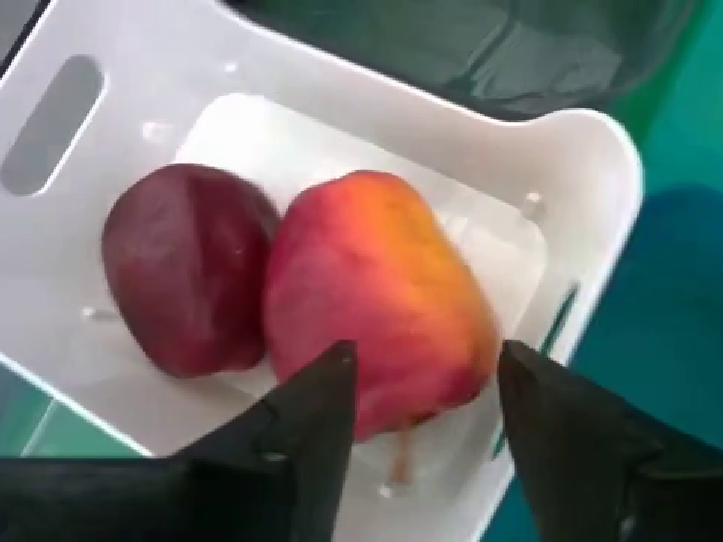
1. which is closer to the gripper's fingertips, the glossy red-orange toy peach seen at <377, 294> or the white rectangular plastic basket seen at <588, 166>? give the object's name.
the glossy red-orange toy peach
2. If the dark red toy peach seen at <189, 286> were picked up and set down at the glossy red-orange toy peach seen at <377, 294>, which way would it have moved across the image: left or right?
right
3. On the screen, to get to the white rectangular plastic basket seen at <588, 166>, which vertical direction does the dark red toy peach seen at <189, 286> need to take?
up
